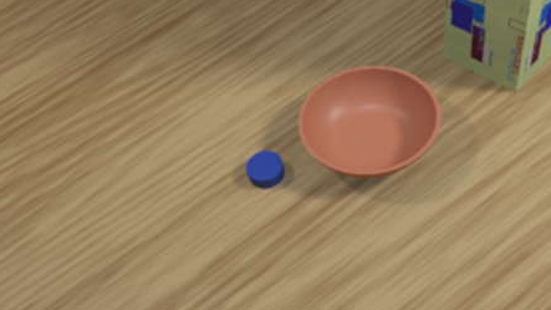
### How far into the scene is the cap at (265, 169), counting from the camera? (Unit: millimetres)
499 mm.

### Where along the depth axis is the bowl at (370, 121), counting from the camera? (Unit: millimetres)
518 mm.

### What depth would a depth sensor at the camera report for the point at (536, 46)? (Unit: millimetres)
494 mm.

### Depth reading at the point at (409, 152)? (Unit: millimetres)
489 mm.

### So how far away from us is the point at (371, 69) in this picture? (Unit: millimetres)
516 mm.

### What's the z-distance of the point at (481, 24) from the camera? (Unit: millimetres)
489 mm.

